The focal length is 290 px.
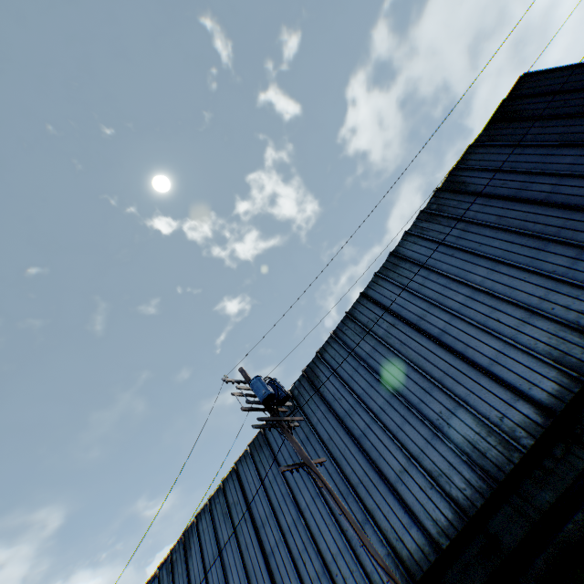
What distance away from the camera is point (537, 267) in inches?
446

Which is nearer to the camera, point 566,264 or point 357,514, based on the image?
point 566,264

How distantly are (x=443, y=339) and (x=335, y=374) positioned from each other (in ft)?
18.6

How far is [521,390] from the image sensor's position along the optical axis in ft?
33.1

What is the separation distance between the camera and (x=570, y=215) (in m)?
11.3

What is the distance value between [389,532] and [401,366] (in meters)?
6.27

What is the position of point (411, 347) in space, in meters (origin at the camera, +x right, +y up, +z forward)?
(5.49, -2.54, 13.46)

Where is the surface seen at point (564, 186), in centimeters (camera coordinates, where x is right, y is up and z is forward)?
(1112, 430, 1192)

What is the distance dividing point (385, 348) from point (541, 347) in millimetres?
5900

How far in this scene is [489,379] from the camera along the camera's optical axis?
10844 mm

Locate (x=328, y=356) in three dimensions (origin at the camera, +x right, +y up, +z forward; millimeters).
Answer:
(2094, -3645, 16547)

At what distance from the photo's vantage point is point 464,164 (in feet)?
52.0

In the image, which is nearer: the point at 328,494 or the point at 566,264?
the point at 328,494

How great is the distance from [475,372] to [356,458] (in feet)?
20.6

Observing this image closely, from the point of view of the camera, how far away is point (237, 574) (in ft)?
47.8

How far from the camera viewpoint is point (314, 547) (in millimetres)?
12469

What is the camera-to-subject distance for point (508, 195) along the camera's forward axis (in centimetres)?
1337

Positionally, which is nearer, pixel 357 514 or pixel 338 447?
pixel 357 514

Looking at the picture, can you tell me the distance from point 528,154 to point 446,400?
11886 mm

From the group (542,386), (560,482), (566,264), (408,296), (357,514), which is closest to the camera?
(560,482)

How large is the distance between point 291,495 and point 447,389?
29.8 feet

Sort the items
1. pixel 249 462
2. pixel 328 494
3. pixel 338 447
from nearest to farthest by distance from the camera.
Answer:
pixel 328 494
pixel 338 447
pixel 249 462

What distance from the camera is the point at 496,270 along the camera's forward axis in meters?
12.3
